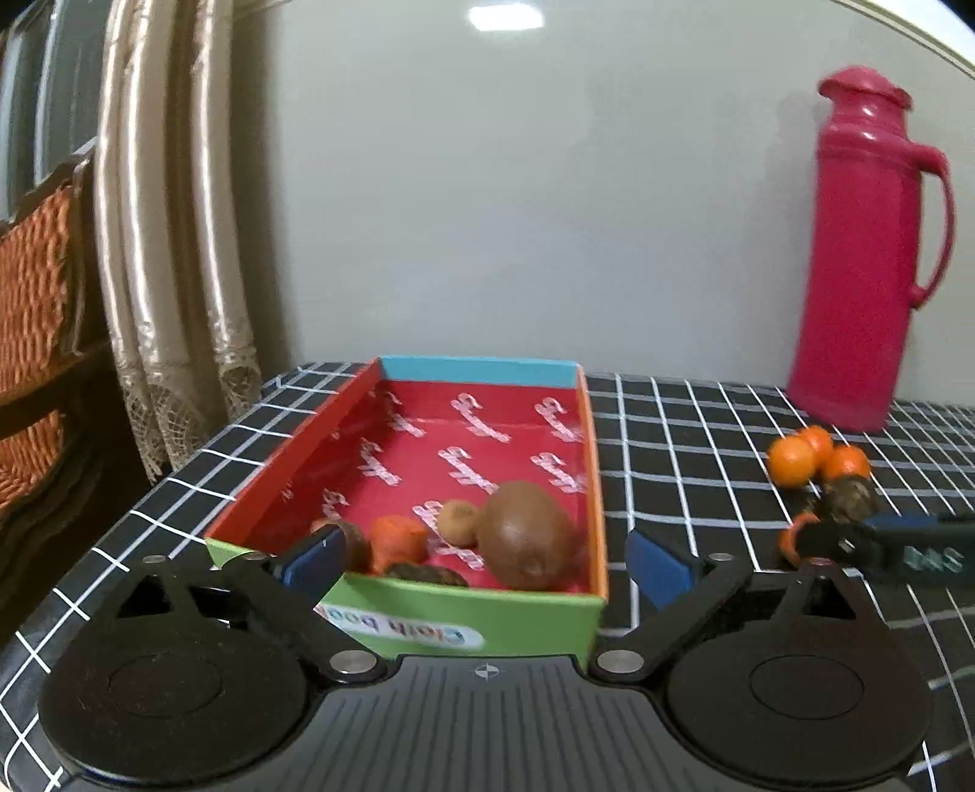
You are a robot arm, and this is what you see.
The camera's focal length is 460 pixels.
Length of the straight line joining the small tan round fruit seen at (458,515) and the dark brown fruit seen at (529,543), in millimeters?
around 56 millimeters
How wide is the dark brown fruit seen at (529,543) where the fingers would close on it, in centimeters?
around 5.7 centimeters
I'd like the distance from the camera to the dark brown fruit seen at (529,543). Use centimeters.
around 19.9 centimeters
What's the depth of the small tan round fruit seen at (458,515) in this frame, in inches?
around 9.6 inches
